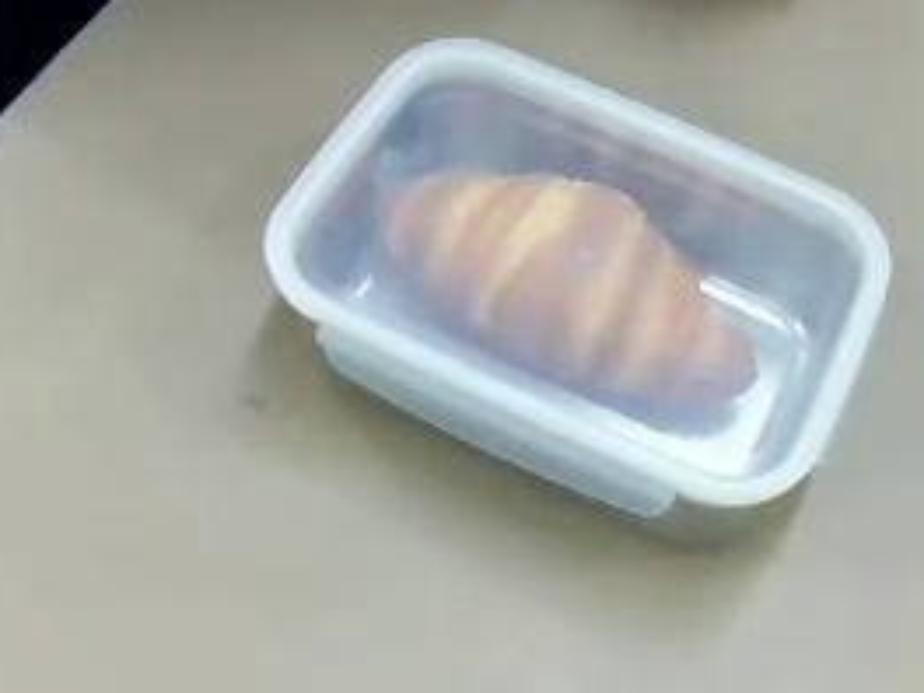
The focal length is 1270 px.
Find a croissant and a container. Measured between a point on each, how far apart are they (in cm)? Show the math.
Croissant: at (547, 264), depth ≈ 43.0 cm
Container: at (782, 253), depth ≈ 44.6 cm
Gap in the image plane ≈ 8.4 cm
Depth gap = 44.6 − 43.0 = 1.6 cm
Distance = √(gap in the image plane² + depth gap²) = √(8.4² + 1.6²) = 8.6 cm
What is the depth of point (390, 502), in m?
0.423
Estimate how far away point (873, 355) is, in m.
0.474
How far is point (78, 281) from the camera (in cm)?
45.4
